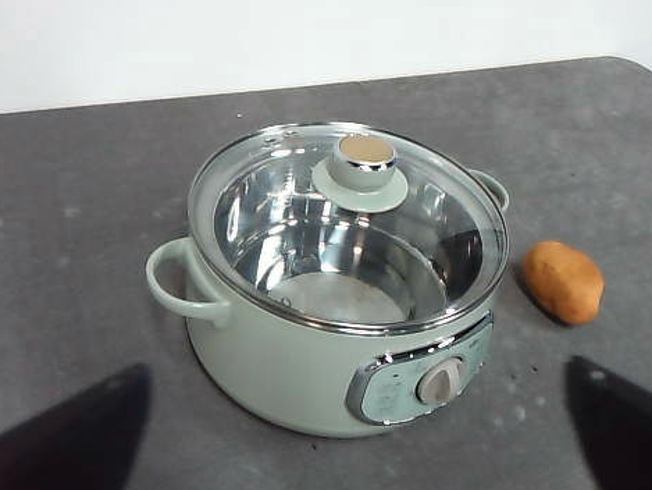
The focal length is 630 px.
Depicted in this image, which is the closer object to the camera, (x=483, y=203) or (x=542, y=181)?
(x=483, y=203)

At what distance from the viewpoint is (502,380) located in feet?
1.781

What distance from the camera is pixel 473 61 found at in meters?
1.010

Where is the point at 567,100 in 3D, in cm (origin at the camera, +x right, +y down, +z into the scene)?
(37.1, -22.1, 95.7)

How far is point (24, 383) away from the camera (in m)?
0.488

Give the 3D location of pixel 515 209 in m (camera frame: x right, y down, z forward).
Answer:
(0.222, -0.042, 0.732)

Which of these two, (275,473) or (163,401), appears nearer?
(275,473)

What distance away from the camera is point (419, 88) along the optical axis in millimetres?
925

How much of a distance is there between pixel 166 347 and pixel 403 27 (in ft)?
1.985

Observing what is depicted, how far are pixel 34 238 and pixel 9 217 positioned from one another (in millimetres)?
40

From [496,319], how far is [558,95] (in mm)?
520

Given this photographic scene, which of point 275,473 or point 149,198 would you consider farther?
point 149,198

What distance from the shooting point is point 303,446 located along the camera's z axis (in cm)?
47.4

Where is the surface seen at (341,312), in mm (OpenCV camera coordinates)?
(14, 61, 567)

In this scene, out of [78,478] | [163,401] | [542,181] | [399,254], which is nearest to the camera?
[78,478]

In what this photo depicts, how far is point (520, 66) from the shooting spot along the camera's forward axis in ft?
3.391

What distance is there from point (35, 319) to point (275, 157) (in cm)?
23.9

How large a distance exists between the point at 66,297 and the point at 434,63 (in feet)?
2.174

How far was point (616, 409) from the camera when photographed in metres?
0.108

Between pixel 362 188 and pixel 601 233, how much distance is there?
415 mm

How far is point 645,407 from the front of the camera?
103 millimetres

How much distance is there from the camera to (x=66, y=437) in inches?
3.95

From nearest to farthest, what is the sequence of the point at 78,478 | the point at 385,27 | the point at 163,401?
1. the point at 78,478
2. the point at 163,401
3. the point at 385,27
